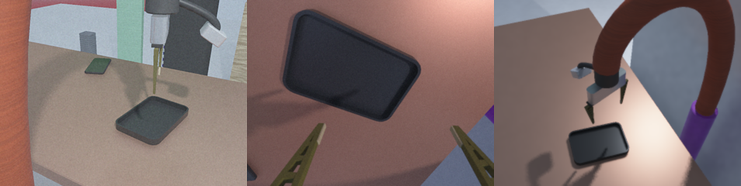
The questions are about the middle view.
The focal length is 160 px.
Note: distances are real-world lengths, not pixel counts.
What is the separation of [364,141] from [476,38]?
243 millimetres

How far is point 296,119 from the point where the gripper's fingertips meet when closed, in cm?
20.5

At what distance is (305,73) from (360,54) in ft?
0.273

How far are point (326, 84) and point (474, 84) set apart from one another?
226 millimetres

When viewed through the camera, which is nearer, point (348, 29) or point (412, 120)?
point (348, 29)

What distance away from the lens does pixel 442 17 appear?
0.188m

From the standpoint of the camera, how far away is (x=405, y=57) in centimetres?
19.8

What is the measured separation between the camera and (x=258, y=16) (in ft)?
0.603

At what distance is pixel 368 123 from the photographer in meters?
0.277

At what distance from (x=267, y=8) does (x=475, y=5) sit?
0.242 m

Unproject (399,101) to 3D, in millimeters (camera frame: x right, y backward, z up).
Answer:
(44, -234, -12)

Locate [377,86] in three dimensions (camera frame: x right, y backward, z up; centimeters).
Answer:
(1.1, -23.4, 0.9)

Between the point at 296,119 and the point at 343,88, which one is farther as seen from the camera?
the point at 296,119

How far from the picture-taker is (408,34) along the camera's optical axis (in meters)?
0.198

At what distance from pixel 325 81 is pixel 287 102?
0.078m

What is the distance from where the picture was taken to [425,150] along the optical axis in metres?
0.320

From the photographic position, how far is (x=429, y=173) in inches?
14.40

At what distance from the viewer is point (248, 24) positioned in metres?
0.188

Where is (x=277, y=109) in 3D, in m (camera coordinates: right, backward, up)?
(-0.154, -0.257, -0.028)

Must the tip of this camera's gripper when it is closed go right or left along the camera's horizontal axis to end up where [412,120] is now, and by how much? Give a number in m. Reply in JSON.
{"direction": "right", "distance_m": 0.061}

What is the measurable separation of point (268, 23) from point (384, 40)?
143 millimetres

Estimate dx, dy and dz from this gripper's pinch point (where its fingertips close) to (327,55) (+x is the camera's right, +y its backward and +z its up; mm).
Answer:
(-70, -84, 76)

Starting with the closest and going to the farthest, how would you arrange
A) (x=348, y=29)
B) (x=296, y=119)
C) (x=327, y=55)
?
(x=348, y=29)
(x=327, y=55)
(x=296, y=119)

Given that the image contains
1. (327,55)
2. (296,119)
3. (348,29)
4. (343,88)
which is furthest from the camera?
(296,119)

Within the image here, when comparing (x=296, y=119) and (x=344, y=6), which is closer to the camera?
(x=344, y=6)

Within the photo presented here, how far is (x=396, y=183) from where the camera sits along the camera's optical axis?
0.386 metres

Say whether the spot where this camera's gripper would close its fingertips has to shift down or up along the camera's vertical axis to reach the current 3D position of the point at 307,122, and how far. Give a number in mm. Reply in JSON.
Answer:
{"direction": "down", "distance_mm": 25}
